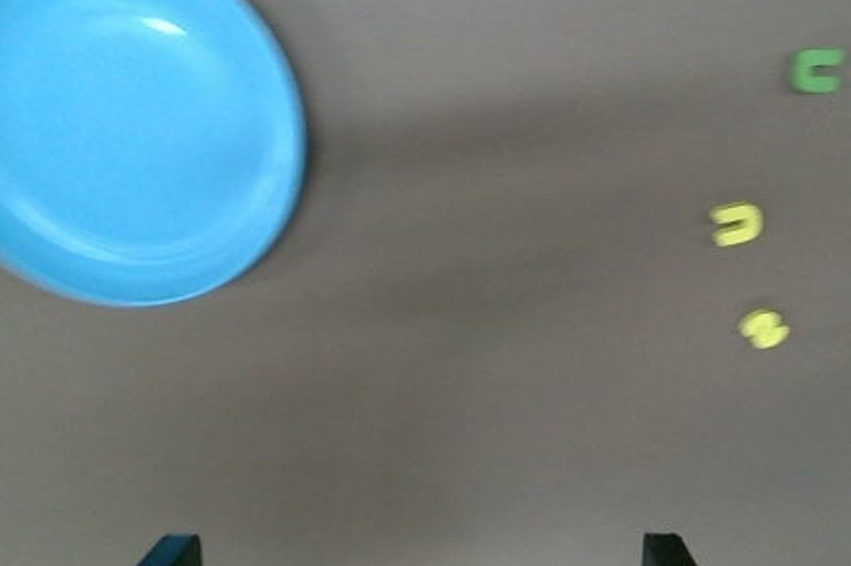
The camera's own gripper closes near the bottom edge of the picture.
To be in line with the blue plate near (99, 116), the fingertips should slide 7.5 inches left.
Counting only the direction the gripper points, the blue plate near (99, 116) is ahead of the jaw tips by 9.7 inches.
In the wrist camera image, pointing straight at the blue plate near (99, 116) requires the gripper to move up.
